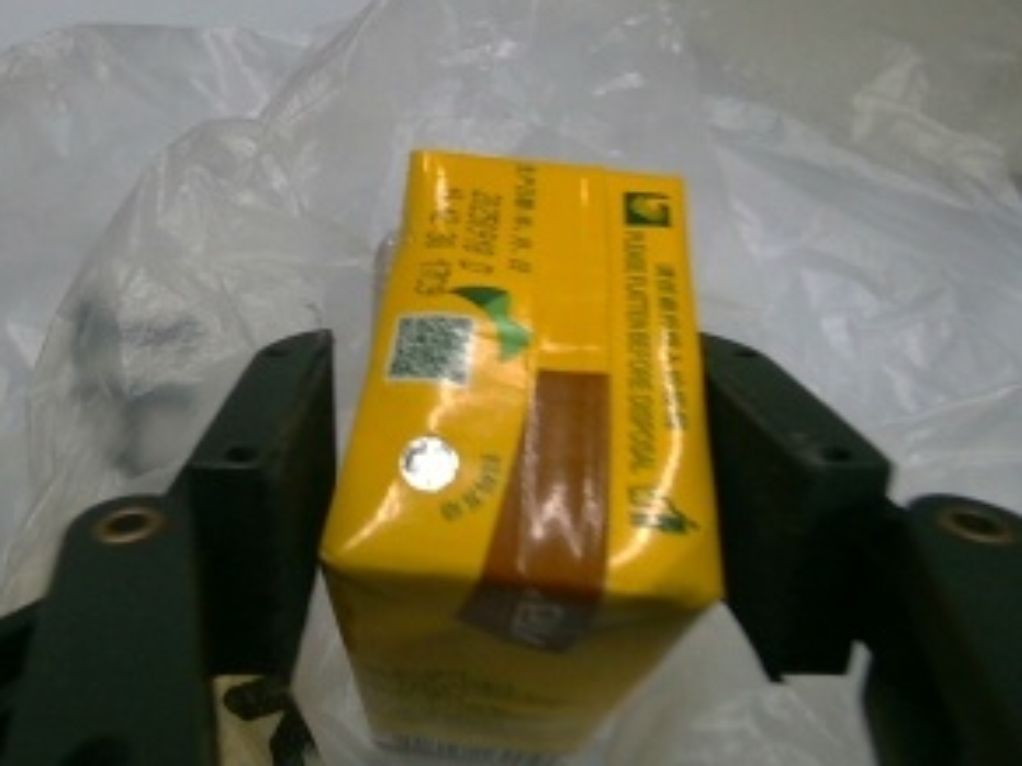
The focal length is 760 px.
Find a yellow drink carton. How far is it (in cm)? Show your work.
Pixel: (523, 568)
Edge pixels: (353, 441), (708, 482)
Span in the image = √((708 - 353)² + (482 - 441)²) = 357 px
True span ≈ 3.5 cm
Distance = focal length · true span / span in the image = 760 · 3.5 / 357 = 7.5 cm
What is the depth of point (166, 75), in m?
0.241
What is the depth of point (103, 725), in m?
0.046
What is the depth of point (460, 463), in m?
0.074
